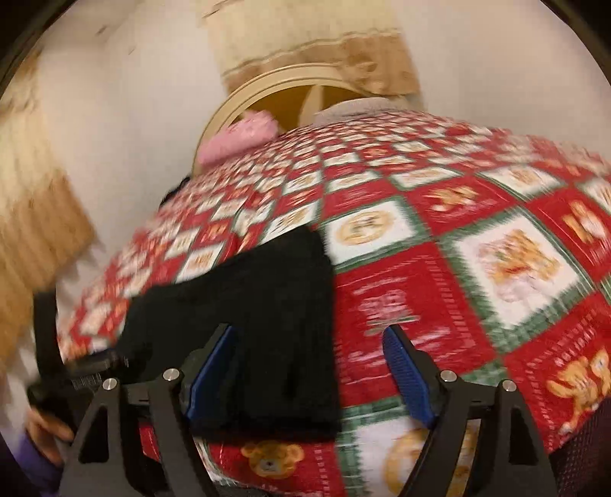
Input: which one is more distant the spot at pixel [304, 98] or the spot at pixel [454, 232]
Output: spot at pixel [304, 98]
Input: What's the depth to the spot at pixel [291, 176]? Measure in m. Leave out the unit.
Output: 0.544
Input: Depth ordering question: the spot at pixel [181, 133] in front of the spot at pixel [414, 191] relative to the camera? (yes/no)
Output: no
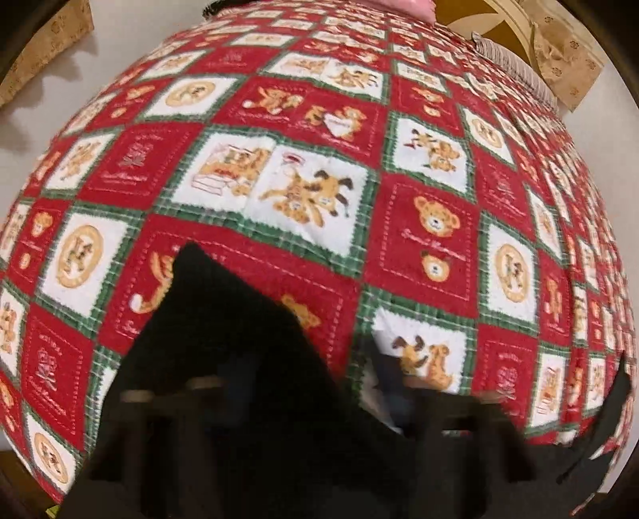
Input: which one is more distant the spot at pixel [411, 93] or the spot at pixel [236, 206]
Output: spot at pixel [411, 93]
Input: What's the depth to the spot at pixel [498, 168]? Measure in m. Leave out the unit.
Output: 0.207
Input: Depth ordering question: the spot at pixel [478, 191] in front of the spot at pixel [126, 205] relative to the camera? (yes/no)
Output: no
